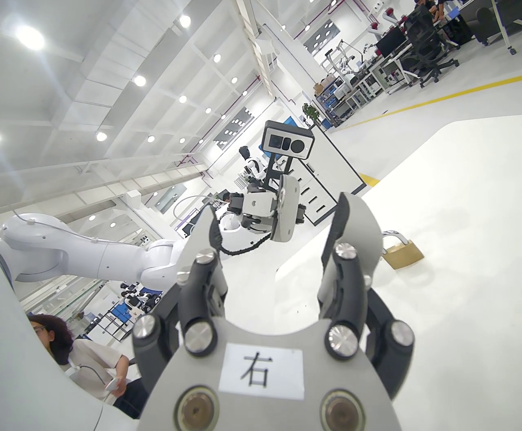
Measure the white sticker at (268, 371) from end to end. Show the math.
True size ~ 2.2 cm
Edges: (222, 367), (303, 375)
Size in pixels = sqrt((303 - 222)**2 + (375 - 367)**2) = 81 px
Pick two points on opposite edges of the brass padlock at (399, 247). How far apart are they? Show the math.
True size ~ 4.1 cm
Edges: (385, 259), (408, 240)
Size in pixels = sqrt((408 - 385)**2 + (259 - 240)**2) = 30 px
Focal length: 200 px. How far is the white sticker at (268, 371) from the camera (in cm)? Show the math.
Depth = focal length * true size / size in pixels = 200 * 2.2 / 81 = 5.4 cm
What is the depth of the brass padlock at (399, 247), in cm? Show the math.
Depth = focal length * true size / size in pixels = 200 * 4.1 / 30 = 27.3 cm
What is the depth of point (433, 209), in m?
0.298
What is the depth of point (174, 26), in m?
2.962
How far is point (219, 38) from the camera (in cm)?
375.1
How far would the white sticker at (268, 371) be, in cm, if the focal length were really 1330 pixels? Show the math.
Depth = focal length * true size / size in pixels = 1330 * 2.2 / 81 = 36.1 cm
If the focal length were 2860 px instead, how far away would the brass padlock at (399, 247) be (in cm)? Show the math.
Depth = focal length * true size / size in pixels = 2860 * 4.1 / 30 = 390.9 cm
